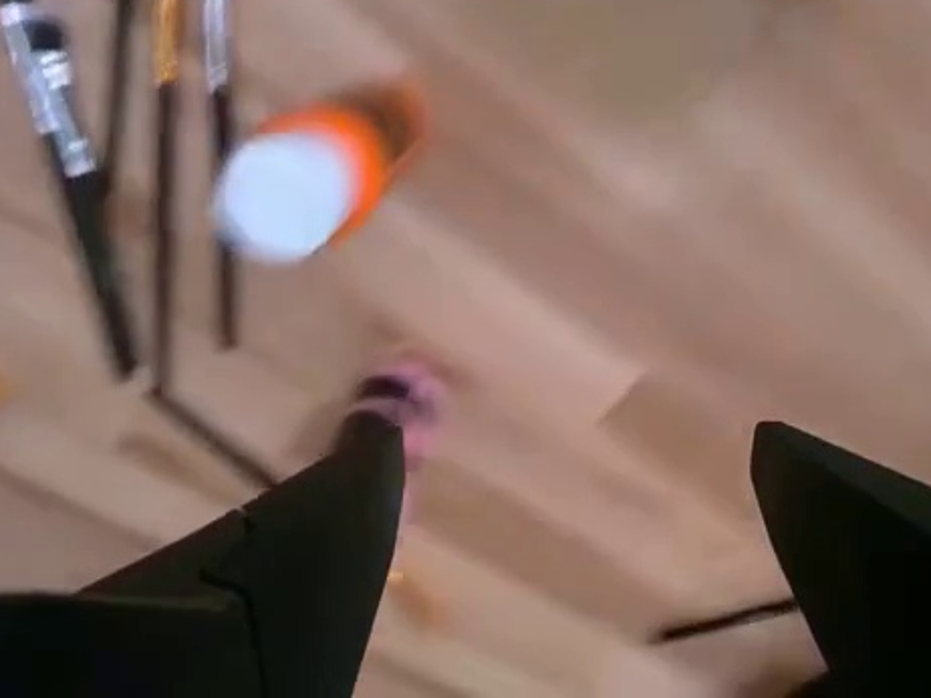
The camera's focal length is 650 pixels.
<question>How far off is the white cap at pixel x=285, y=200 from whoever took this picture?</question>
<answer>Roughly 14.3 centimetres</answer>
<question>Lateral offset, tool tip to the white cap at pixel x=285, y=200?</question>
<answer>Left by 6.4 centimetres</answer>
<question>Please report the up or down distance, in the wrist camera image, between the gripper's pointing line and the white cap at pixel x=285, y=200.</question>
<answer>Up by 3.3 centimetres</answer>
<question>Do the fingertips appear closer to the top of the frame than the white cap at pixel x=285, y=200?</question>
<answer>No</answer>
